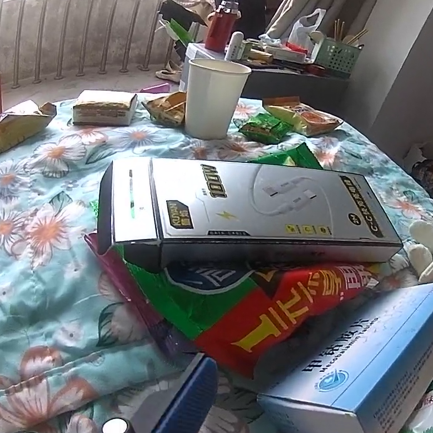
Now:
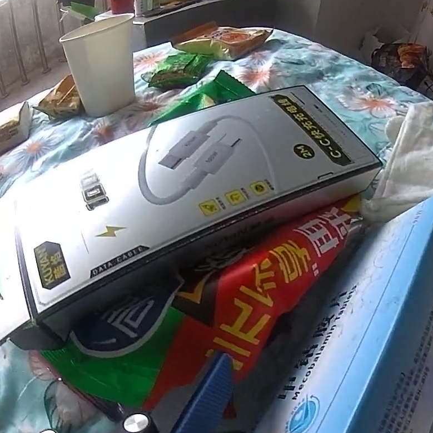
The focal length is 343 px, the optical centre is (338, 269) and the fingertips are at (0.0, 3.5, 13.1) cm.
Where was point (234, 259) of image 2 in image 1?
[292, 268]
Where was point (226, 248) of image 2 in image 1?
[285, 261]
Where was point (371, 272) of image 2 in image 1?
[391, 313]
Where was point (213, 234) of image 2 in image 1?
[289, 245]
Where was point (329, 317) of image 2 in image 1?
[352, 331]
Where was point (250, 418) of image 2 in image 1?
[264, 383]
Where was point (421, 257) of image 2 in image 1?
[431, 313]
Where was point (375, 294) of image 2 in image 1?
[395, 325]
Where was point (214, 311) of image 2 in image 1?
[276, 290]
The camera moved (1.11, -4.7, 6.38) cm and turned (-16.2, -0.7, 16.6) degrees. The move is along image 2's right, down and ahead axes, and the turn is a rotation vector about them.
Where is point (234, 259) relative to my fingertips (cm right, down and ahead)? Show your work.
In image 1: (292, 268)
Lens distortion: small
Without the rotation = (292, 268) rotated by (16.2, 0.7, -16.6) degrees = (282, 183)
Parallax in y = 183 - 259 = -76 px
Pixels from centre = 183 - 269 = -86 px
Depth = (focal length * move down - pixels from centre * move ahead) / parallax = (343 * (-4.7) - (-86) * 6.38) / (-76) = (-1612.1 - (-548.68)) / (-76) = -1063.42 / (-76) = 14.0 cm
Right of the camera: about -4.4 cm
Down from the camera: about -0.4 cm
From the fingertips = (right, down, depth) - fingertips = (-4.4, -0.4, 14.0) - (0.0, 3.5, 13.1) = (-4.4, -3.9, 0.9) cm
Is that point where the fingertips would close? no
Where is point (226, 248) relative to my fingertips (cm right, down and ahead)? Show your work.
In image 1: (285, 261)
Lens distortion: small
Without the rotation = (285, 261) rotated by (16.2, 0.7, -16.6) degrees = (273, 178)
Parallax in y = 178 - 248 = -70 px
Pixels from centre = 178 - 269 = -91 px
Depth = (focal length * move down - pixels from centre * move ahead) / parallax = (343 * (-4.7) - (-91) * 6.38) / (-70) = (-1612.1 - (-580.58)) / (-70) = -1031.52 / (-70) = 14.7 cm
Right of the camera: about -5.0 cm
Down from the camera: about -1.0 cm
From the fingertips = (right, down, depth) - fingertips = (-5.0, -1.0, 14.7) - (0.0, 3.5, 13.1) = (-5.0, -4.5, 1.6) cm
Is that point where the fingertips would close? no
